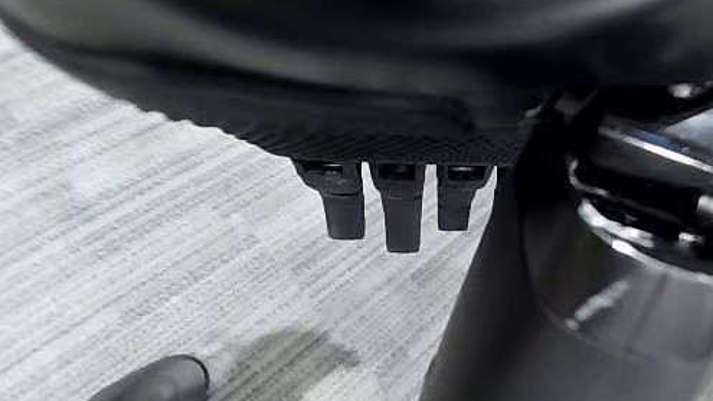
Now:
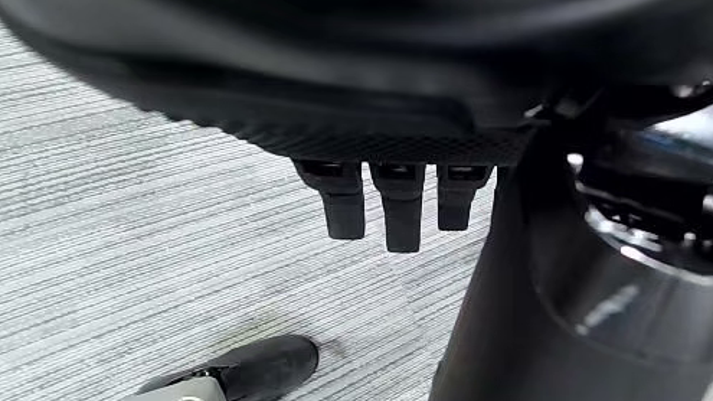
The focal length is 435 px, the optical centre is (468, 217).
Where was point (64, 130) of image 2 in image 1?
out of view
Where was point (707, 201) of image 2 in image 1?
on the gripper
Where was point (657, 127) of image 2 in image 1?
moved
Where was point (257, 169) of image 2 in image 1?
[76, 190]
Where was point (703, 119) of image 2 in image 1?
moved
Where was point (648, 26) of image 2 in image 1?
on the gripper
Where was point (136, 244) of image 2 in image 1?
out of view
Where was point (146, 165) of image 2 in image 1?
out of view
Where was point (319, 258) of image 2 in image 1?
[180, 270]
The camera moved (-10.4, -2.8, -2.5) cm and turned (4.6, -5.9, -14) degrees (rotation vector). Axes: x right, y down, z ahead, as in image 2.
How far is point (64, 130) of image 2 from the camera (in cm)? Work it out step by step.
Match in image 1: out of view, so can't triangulate
Depth ≈ 51.9 cm
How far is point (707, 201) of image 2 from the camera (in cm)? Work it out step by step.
Match in image 1: it moves with the camera, so can't triangulate
Depth ≈ 7.0 cm
